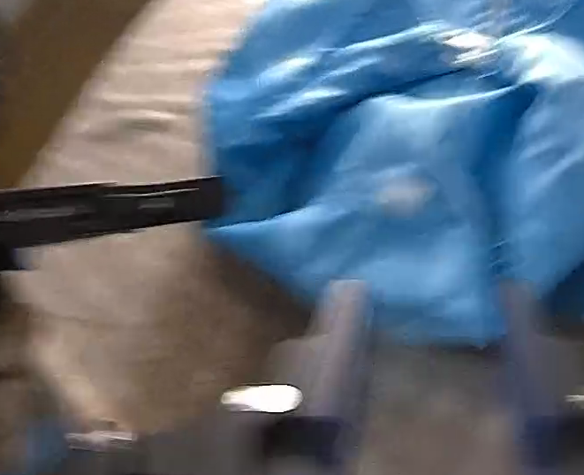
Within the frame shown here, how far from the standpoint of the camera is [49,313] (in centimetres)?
39.1

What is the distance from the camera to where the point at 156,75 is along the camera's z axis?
469mm

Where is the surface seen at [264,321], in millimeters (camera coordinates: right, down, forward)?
(-15, 43, 277)

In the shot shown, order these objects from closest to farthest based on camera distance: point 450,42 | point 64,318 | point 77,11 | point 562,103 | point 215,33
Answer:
point 562,103
point 450,42
point 64,318
point 215,33
point 77,11

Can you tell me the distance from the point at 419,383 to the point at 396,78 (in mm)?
139

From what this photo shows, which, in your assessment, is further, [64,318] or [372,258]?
[64,318]

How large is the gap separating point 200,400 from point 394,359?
11.3 centimetres

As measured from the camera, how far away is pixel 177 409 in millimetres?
281

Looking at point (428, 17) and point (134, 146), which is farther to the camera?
point (134, 146)

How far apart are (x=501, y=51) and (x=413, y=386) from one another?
0.487 ft

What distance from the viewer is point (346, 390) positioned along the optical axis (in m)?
0.095

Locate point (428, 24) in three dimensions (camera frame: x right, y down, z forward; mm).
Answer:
(67, -108, 254)

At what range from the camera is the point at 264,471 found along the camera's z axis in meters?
0.083

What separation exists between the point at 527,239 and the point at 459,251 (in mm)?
24

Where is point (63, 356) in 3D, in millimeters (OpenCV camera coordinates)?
(-166, 87, 358)

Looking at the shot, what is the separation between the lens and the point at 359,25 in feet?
0.928

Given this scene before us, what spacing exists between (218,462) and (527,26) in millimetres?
232

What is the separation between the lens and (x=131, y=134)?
443 millimetres

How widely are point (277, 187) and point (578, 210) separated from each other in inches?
6.17

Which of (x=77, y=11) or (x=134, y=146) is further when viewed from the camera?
(x=77, y=11)

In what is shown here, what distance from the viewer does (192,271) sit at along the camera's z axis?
1.052 ft

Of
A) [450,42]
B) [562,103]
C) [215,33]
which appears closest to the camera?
[562,103]

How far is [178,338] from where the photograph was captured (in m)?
0.303
